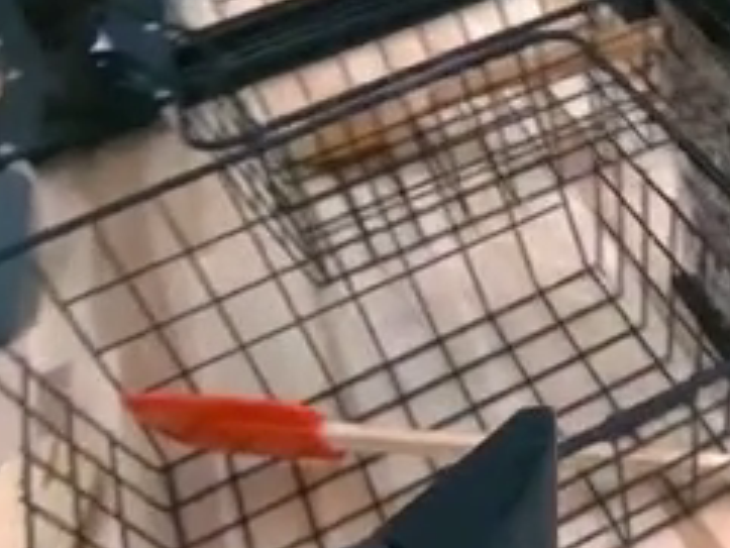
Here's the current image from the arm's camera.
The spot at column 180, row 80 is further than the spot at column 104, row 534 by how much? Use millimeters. Just about 261 millimetres.
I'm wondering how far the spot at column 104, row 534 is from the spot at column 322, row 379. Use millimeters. Approximately 120 millimetres.
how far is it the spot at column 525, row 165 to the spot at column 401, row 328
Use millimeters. That's roughly 138 millimetres.
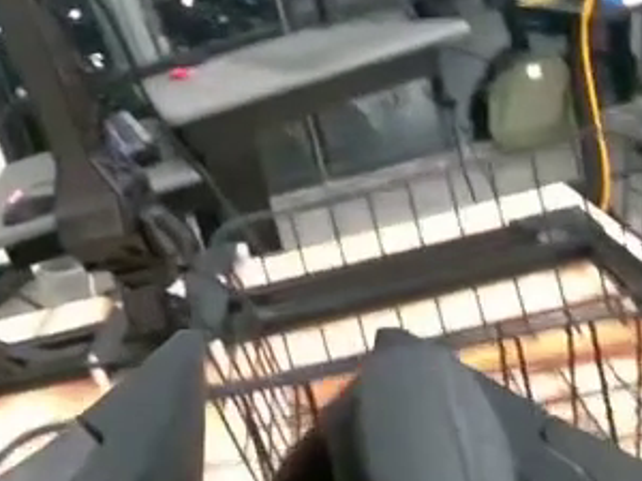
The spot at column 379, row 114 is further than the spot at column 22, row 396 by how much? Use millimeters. Just about 2981 millimetres.
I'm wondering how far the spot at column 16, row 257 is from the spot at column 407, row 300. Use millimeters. Approximately 582 millimetres.
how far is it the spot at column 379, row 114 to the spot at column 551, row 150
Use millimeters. That's roughly 829 millimetres.
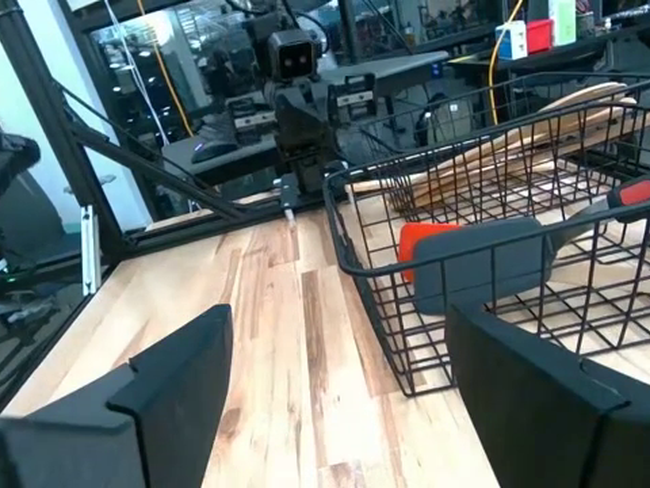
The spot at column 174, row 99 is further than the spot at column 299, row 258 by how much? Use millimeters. Just about 2969 millimetres.
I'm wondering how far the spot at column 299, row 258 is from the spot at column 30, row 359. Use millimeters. Approximately 352 millimetres.
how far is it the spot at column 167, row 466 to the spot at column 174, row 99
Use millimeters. That's roughly 3896 millimetres.
